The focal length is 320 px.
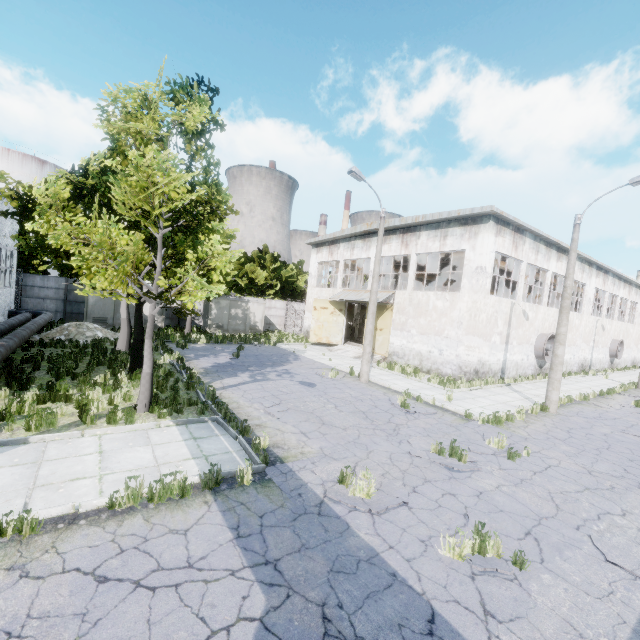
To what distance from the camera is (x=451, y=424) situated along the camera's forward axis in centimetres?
1151

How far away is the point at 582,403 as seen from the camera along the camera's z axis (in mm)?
17203

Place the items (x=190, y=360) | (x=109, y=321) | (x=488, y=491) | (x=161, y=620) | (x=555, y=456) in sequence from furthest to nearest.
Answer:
(x=109, y=321) > (x=190, y=360) > (x=555, y=456) > (x=488, y=491) > (x=161, y=620)

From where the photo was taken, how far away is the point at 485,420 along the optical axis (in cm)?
1180

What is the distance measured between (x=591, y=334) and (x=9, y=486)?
39161mm

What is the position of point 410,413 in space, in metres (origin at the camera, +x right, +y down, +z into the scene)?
(3.47, 3.58, 12.27)

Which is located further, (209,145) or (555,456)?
(209,145)

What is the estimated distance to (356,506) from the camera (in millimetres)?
6051

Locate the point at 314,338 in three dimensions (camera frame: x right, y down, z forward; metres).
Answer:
(-0.49, 1.64, 28.41)

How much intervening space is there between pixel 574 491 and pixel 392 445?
430cm

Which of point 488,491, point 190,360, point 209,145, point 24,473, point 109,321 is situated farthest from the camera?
point 109,321

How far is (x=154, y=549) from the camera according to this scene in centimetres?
464

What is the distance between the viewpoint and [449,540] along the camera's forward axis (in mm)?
5105

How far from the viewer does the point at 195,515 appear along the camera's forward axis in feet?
17.8

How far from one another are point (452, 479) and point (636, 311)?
1841 inches

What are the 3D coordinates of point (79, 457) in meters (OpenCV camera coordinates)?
(-5.12, 2.93, 6.81)

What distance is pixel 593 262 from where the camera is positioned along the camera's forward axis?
1088 inches

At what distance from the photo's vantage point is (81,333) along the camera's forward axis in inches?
771

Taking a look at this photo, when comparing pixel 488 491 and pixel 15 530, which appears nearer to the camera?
pixel 15 530

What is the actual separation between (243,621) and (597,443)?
12.9 metres

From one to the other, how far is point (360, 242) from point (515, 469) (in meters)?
21.5

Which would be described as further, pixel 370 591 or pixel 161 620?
pixel 370 591

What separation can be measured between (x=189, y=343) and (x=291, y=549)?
20.2 metres
